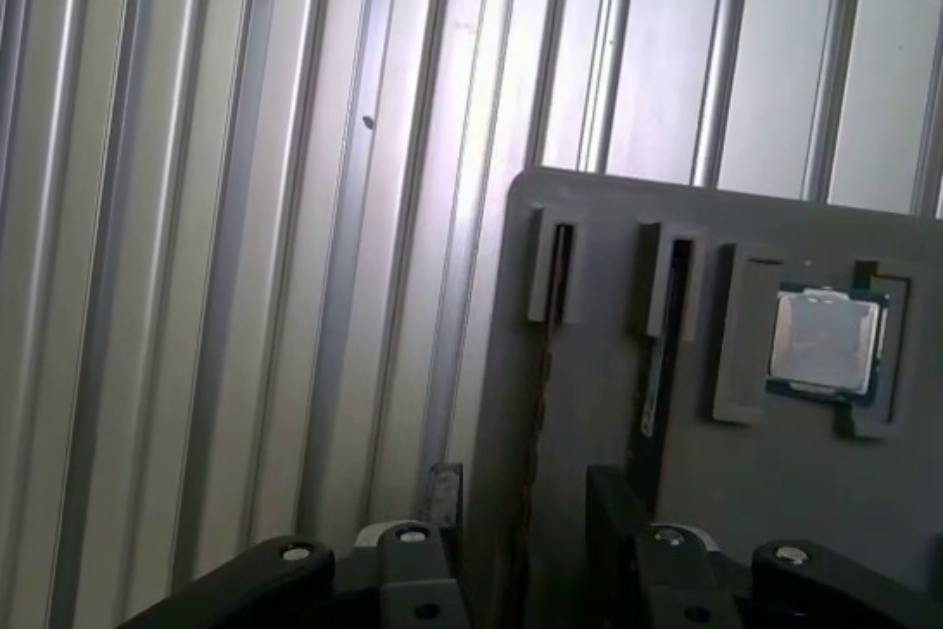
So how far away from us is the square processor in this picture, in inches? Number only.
8.6

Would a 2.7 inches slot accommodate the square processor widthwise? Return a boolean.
true

